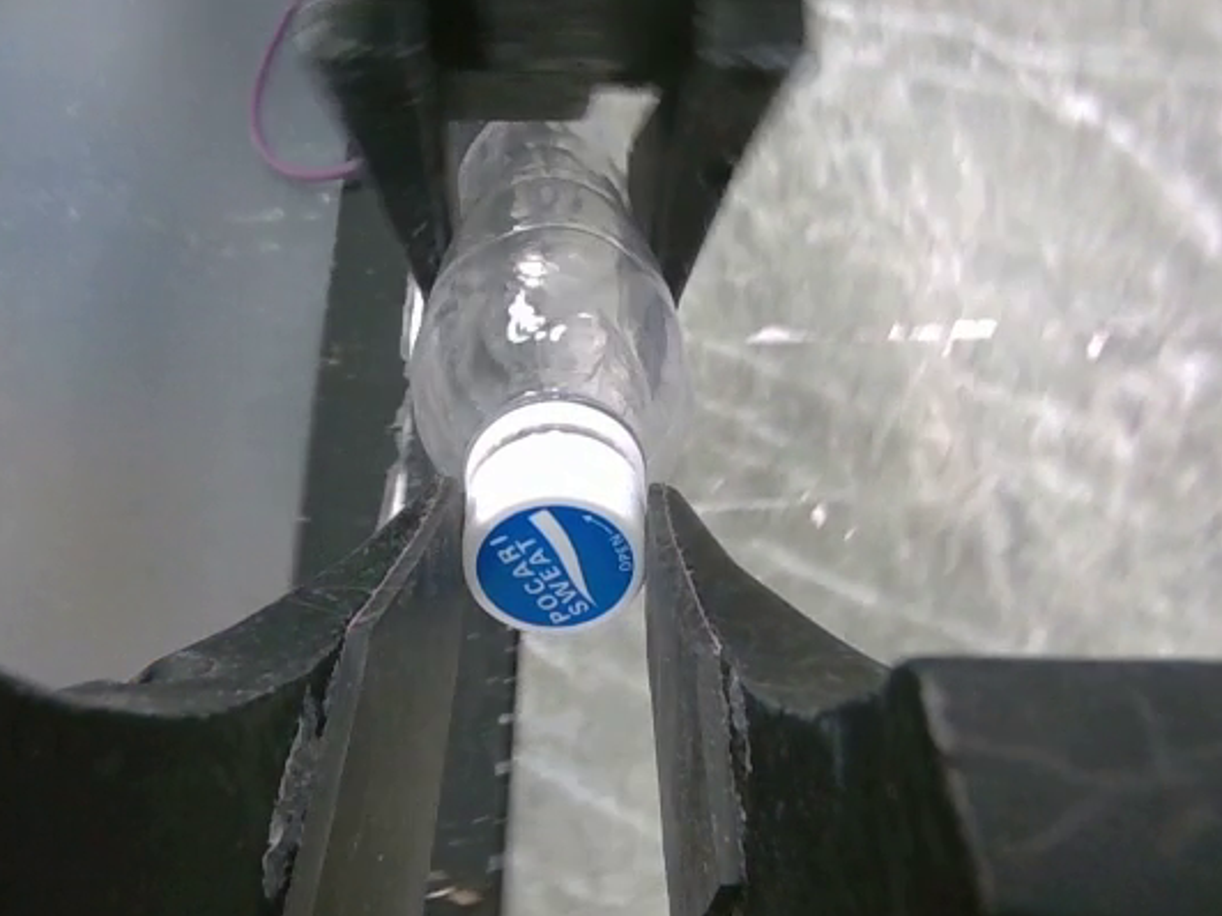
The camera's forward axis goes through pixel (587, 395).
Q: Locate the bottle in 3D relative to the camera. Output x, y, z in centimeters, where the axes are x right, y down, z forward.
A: [-0.7, -0.6, 17.0]
